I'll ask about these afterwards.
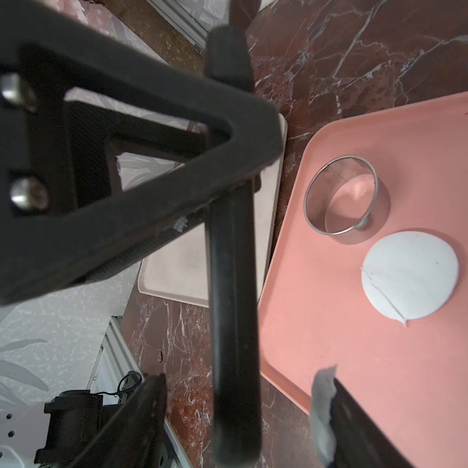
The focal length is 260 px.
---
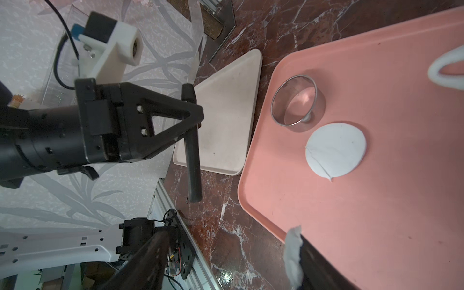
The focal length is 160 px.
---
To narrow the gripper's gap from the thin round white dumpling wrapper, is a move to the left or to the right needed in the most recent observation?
Right.

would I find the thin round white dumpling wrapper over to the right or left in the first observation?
Right.

